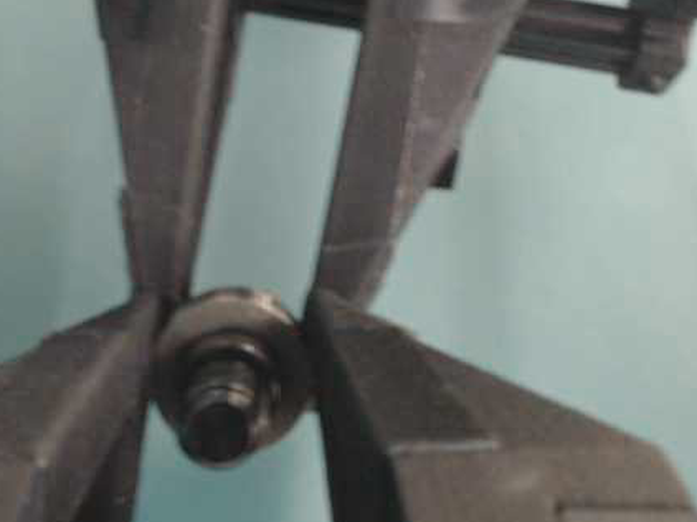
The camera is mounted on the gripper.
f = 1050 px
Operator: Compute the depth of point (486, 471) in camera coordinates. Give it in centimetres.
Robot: 7.8 centimetres.
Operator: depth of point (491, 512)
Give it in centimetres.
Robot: 7.4 centimetres.
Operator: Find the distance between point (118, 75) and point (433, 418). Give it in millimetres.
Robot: 56 millimetres.
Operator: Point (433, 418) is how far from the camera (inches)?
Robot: 3.5 inches.
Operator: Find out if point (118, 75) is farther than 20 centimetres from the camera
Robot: Nope.
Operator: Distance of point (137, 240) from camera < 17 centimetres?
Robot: Yep.
